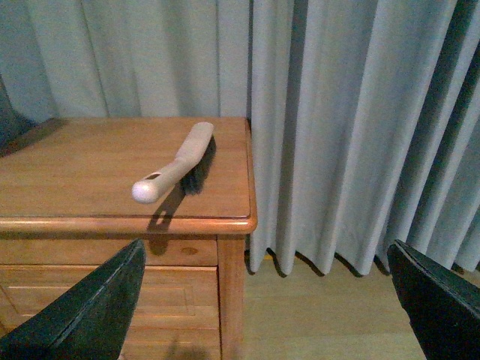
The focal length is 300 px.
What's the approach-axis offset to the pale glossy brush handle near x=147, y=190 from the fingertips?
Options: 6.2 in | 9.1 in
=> 6.2 in
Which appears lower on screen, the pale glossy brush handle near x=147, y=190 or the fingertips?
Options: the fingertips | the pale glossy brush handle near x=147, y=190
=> the fingertips
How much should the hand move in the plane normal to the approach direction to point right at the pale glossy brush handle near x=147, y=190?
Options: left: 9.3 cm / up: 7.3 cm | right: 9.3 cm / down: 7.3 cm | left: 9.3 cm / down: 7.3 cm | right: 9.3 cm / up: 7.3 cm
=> left: 9.3 cm / down: 7.3 cm
